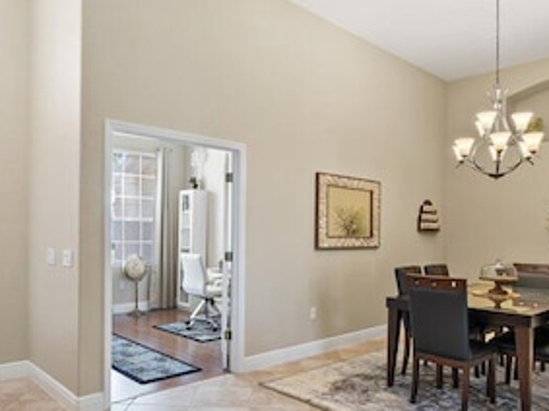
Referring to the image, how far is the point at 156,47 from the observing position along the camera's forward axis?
12.0 feet

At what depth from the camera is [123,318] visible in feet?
21.3

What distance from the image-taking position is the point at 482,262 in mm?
6649

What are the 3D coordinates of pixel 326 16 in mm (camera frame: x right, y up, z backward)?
(500, 1942, -5151)

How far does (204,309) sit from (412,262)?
300 cm

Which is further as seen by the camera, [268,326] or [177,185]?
[177,185]

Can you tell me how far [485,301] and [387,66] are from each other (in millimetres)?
3425

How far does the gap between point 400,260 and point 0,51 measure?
16.2ft

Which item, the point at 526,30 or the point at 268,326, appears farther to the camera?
the point at 526,30

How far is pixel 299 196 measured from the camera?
4.77 m

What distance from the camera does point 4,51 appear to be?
12.5 ft

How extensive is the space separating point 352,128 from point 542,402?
10.5 ft

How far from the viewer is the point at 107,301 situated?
3.21 metres

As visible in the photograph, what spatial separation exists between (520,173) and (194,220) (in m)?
4.48

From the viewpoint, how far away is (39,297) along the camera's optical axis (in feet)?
11.9

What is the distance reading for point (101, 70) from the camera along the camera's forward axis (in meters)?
3.28

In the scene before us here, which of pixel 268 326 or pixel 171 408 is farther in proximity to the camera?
pixel 268 326

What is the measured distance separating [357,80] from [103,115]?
324 cm

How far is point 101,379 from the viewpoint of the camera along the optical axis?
124 inches

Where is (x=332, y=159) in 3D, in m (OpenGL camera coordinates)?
(0.58, 0.46, -5.19)

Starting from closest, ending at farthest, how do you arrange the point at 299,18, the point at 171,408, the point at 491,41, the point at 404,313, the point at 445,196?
the point at 171,408, the point at 404,313, the point at 299,18, the point at 491,41, the point at 445,196

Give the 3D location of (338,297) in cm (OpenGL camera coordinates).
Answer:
(67, -105, -518)

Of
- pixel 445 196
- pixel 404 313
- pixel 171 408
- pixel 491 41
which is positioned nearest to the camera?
pixel 171 408
